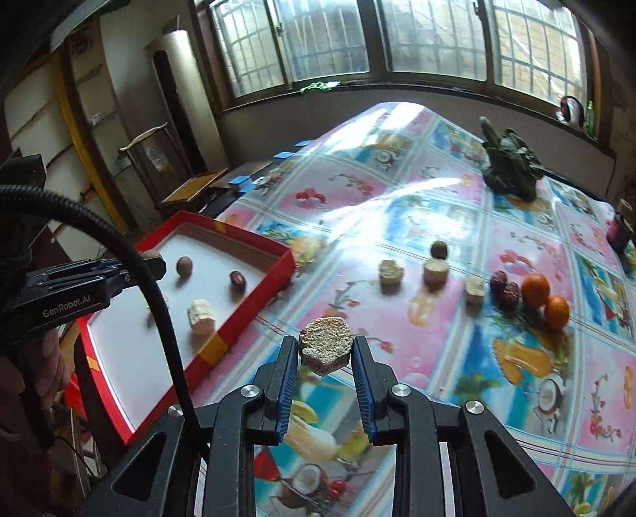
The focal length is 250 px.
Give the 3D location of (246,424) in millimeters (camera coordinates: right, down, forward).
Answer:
(-23, 44, 66)

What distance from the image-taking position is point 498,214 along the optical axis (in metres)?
0.28

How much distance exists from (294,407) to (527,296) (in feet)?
0.78

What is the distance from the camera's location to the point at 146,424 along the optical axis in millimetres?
145

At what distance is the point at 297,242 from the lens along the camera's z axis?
0.31 m

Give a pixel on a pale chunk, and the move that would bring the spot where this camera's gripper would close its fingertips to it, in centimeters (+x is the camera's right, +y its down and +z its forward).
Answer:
[201,317], offset (-11.4, -0.4, 8.4)

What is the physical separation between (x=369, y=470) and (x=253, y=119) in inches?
76.86

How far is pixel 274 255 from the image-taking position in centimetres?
27.9

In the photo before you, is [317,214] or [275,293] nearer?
[275,293]

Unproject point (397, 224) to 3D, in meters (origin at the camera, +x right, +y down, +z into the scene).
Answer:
(0.099, -0.074, 0.297)

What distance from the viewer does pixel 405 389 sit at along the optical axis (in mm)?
77

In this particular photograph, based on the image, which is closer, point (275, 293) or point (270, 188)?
point (275, 293)

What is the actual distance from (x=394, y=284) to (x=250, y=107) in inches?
71.48

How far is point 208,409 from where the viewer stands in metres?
0.07

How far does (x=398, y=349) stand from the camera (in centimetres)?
19.1

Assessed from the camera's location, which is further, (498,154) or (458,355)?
(498,154)

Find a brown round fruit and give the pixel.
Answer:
[438,250]

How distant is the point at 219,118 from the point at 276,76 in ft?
1.91

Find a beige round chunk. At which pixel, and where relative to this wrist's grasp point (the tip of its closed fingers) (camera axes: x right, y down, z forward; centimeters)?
[326,350], offset (0.2, -0.4, -1.6)

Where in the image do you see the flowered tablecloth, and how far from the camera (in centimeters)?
(437,350), 18.2 centimeters

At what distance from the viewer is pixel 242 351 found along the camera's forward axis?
0.21 metres
